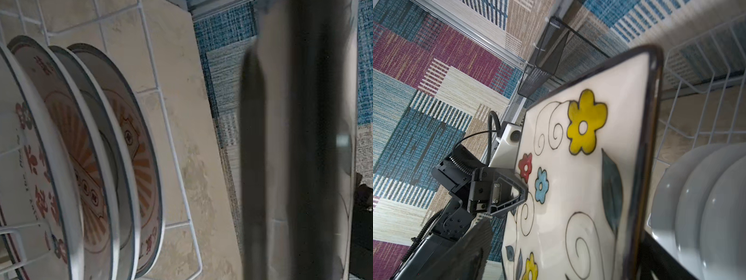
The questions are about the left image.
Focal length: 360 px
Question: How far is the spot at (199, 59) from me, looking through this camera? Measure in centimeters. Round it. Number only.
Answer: 78

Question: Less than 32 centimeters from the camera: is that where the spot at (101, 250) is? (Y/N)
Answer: Y

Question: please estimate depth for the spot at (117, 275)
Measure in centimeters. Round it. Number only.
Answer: 25

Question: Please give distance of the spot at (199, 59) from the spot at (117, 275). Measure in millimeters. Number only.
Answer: 580

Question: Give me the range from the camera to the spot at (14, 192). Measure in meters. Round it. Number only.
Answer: 0.36

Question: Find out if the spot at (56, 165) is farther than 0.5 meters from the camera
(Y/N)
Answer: N

